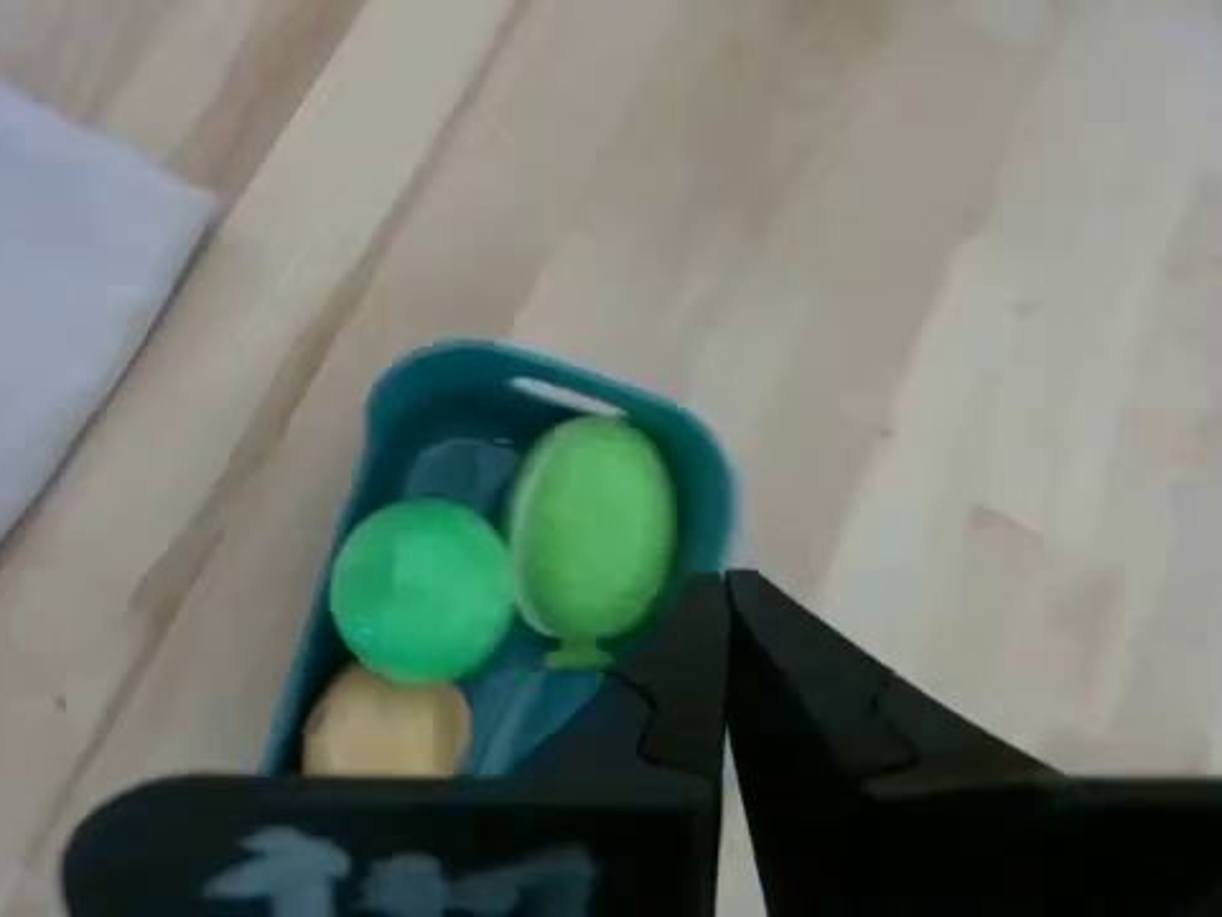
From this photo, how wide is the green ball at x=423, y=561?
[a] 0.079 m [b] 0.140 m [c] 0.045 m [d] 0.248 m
c

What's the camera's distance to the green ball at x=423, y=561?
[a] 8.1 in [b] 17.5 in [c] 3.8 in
a

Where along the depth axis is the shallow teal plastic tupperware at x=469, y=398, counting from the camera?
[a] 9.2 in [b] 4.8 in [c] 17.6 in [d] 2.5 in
a

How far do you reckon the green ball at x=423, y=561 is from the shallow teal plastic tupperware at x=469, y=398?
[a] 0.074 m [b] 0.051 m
b

